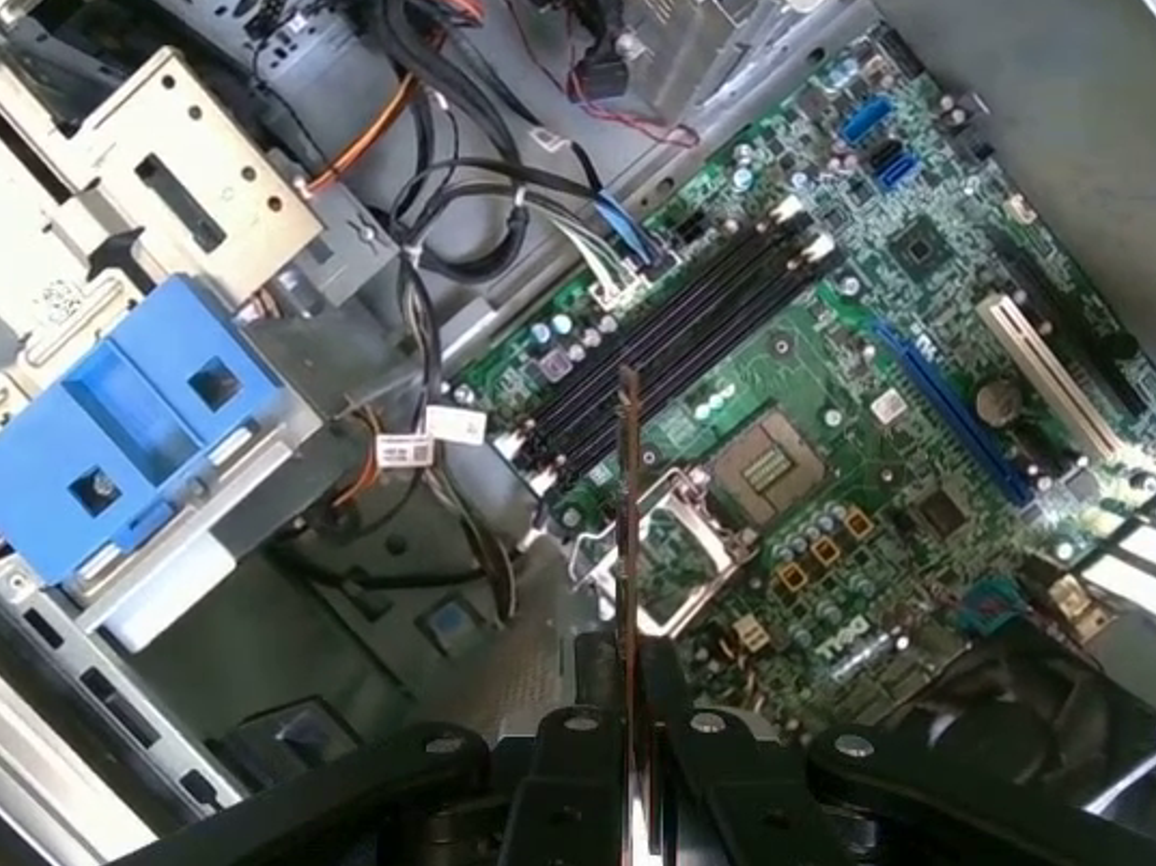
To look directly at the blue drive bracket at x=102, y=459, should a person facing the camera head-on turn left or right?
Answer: right
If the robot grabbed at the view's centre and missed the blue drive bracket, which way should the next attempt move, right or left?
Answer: left
